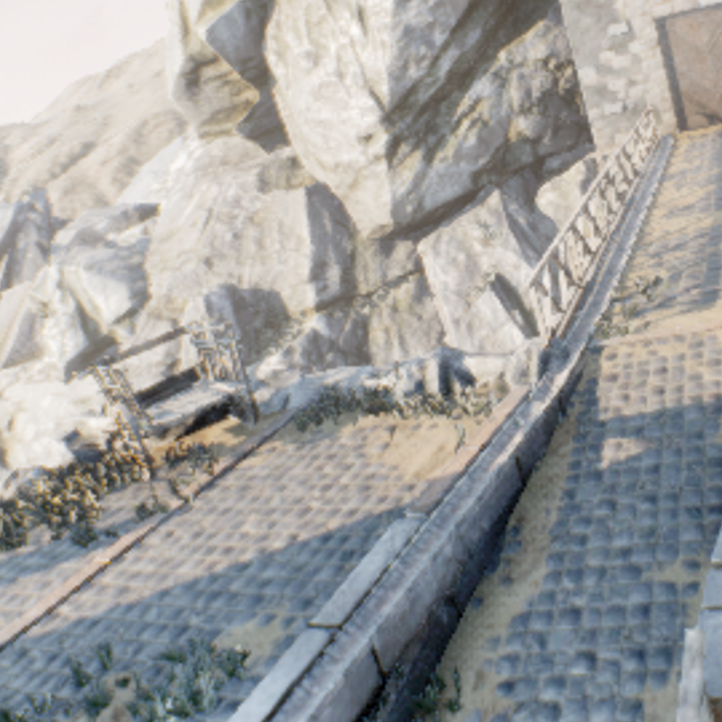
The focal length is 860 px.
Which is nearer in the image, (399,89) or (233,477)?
(233,477)

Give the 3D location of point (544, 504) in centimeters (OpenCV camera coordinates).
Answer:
(221, 165, 1026)

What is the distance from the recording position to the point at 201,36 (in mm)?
35642

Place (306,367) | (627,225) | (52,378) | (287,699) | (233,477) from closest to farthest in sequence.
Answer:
(287,699), (233,477), (627,225), (306,367), (52,378)

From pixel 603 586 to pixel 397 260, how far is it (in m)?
25.3

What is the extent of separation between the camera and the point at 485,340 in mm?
30689

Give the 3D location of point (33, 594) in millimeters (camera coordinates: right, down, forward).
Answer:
(-3626, 2577, 11615)

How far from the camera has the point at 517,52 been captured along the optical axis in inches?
1159

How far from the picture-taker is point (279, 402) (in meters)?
14.8

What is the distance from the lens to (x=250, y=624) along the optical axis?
9.27m

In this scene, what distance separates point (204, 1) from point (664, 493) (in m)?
32.9

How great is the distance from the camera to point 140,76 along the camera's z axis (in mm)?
80464

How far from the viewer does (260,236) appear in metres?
36.0

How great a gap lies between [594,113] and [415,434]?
2019 centimetres

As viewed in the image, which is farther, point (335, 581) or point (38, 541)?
point (38, 541)

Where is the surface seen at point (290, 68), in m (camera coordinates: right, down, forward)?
(-2.76, -11.88, 34.37)

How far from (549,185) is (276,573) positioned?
24.1m

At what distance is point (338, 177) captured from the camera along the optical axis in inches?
1345

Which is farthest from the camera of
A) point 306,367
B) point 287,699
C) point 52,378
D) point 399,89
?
point 52,378

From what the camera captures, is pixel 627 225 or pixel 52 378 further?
pixel 52 378

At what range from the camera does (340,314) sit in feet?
109

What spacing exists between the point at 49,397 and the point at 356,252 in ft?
44.8

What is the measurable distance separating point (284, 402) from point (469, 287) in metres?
17.2
